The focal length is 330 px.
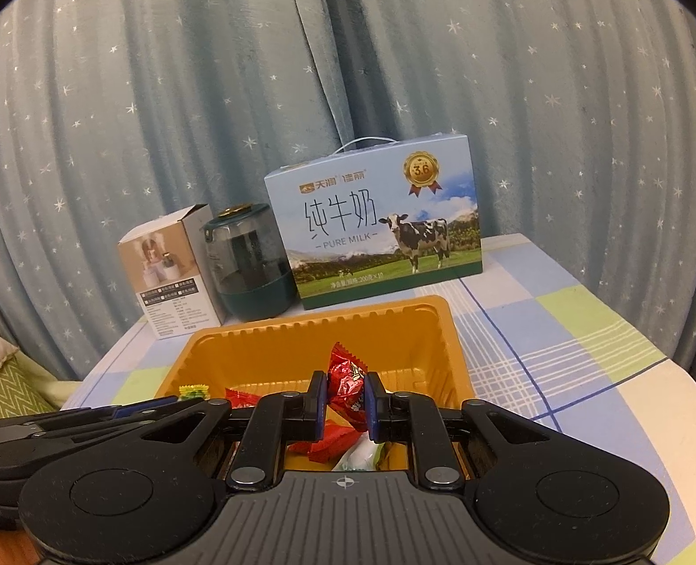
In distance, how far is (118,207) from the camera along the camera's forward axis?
0.63 metres

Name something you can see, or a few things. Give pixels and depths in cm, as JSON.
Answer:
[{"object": "orange tray", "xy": [301, 349], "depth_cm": 32.6}, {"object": "red foil candy", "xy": [348, 384], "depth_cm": 13.2}]

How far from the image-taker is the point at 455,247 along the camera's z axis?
0.45 meters

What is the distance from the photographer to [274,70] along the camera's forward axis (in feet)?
1.55

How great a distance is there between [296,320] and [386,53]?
484 mm

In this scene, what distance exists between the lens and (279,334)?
324 mm

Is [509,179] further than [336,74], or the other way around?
[509,179]

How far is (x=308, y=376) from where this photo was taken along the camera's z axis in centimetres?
33.5

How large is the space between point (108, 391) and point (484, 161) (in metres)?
0.77

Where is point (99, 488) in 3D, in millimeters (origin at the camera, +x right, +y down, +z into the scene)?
(-47, 38, 40)

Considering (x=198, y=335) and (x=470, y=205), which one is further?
(x=470, y=205)

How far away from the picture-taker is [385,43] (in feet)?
1.54

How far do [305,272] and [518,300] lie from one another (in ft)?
0.96

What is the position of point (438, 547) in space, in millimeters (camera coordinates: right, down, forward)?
(14, 39, 36)

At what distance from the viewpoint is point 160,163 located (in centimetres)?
60.4

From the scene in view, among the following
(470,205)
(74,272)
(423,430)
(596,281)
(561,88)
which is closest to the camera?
(423,430)

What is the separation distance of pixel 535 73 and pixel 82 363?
1.52m

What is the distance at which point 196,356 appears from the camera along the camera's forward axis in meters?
0.32
